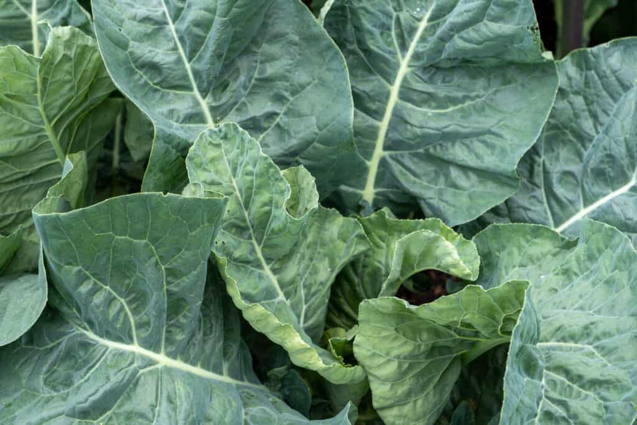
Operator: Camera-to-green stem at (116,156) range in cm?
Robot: ~104.2 cm
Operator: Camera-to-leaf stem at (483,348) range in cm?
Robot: ~90.6 cm
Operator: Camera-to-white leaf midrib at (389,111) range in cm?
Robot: ~96.6 cm
